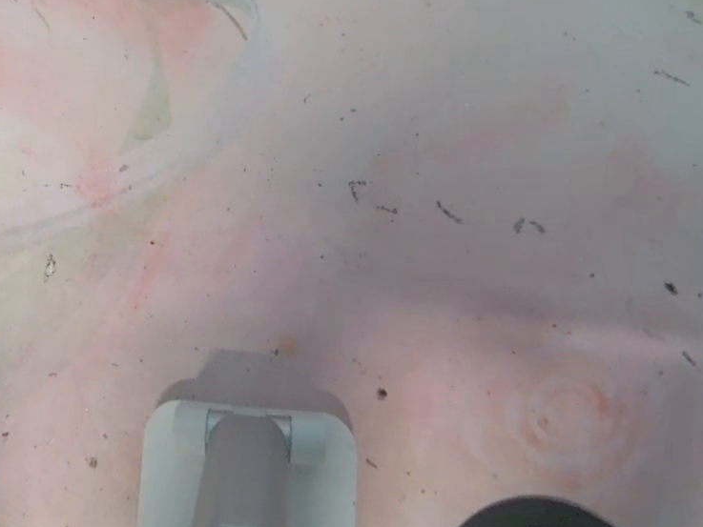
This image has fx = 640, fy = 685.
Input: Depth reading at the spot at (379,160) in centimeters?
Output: approx. 22.7 centimetres
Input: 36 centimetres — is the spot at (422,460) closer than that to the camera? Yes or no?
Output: yes
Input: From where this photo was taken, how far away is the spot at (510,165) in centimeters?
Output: approx. 23.3 centimetres
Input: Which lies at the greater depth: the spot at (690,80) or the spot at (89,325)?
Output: the spot at (690,80)
